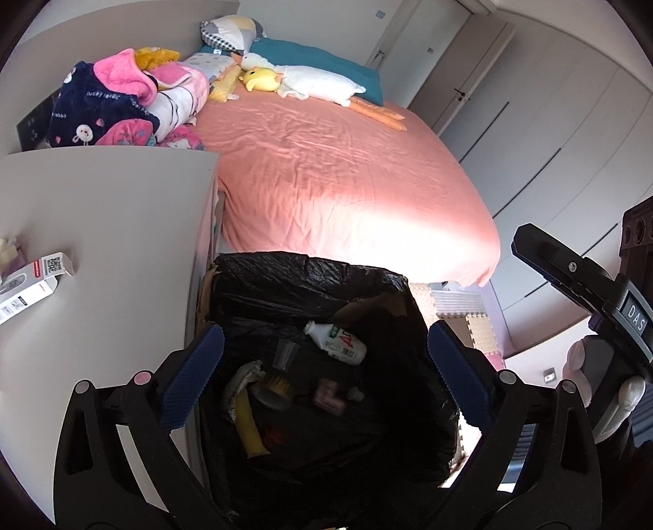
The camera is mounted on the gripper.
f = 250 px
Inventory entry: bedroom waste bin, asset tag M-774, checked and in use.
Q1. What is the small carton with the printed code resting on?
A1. The small carton is lying on the pale grey-white surface at the left.

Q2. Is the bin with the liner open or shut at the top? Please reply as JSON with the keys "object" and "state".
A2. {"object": "bin", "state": "open"}

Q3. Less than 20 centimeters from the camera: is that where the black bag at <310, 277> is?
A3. no

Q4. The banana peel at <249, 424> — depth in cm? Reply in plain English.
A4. Its depth is about 35.7 centimeters.

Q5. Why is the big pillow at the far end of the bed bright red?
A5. The big pillow there is not red; it is teal.

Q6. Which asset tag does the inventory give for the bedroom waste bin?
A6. The inventory gives the asset tag M-774 for the bedroom waste bin.

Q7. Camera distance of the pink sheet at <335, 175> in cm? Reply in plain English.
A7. About 86.8 centimeters from the camera.

